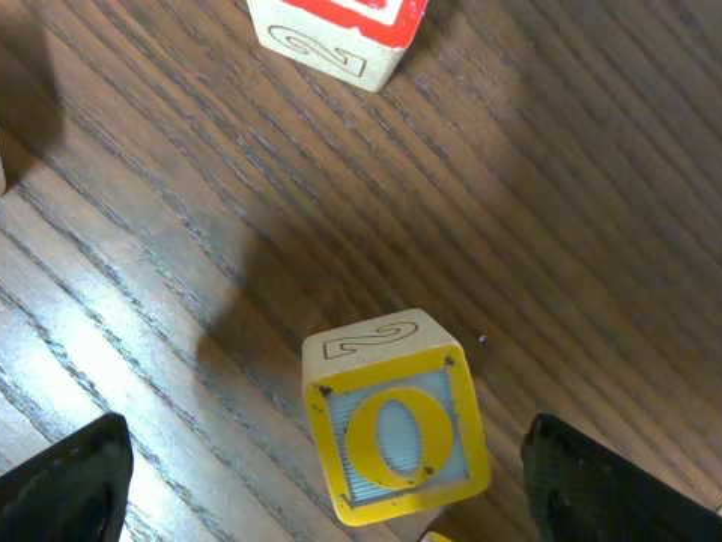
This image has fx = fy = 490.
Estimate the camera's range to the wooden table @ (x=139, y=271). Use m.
0.110

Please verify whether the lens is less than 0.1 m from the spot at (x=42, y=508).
yes

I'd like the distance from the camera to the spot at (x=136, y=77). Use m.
0.105

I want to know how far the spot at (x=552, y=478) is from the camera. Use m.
0.083

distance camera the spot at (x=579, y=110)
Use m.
0.118

